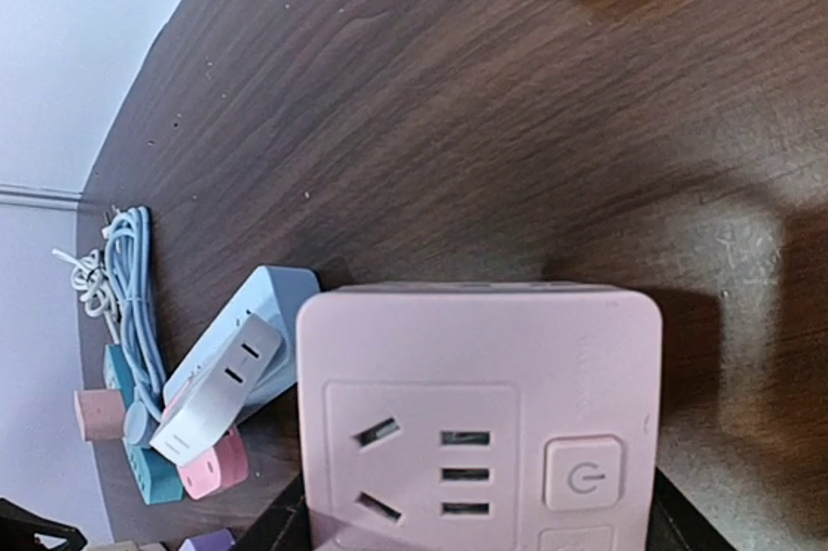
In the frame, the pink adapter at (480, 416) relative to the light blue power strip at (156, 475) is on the right.
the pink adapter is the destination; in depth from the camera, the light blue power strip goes closer
